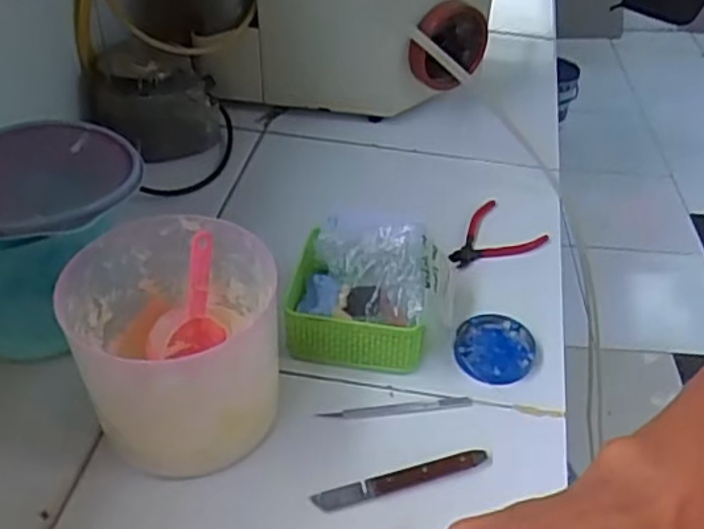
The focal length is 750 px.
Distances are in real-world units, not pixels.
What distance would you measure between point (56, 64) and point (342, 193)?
392 millimetres

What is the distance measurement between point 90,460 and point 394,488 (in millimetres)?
249

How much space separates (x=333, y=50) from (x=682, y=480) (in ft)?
2.957

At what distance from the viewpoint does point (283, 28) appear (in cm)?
104.1

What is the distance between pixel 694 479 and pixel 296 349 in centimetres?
45.7

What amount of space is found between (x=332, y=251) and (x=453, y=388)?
0.173m

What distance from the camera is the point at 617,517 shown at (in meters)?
0.278

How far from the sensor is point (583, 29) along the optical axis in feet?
8.416

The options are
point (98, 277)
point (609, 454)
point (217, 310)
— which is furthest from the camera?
point (217, 310)

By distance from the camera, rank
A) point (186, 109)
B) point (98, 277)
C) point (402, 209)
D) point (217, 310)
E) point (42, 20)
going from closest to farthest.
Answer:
point (98, 277) → point (217, 310) → point (42, 20) → point (186, 109) → point (402, 209)

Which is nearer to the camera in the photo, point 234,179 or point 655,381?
point 234,179

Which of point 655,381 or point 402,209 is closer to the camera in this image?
point 402,209

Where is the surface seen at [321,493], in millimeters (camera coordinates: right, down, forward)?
(-24, 185, 606)

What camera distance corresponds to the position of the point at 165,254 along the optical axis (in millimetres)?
662

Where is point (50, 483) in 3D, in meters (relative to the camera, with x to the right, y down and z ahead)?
(-0.243, 0.177, 0.619)

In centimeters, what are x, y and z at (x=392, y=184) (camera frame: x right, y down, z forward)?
(5.7, -11.1, 103.5)

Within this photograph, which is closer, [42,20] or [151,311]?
[151,311]

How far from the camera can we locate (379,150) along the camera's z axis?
3.261 feet

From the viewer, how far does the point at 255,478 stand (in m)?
0.617

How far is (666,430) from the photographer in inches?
12.71

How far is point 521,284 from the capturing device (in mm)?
792

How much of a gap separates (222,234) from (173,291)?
3.43 inches

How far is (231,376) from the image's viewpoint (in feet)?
1.833
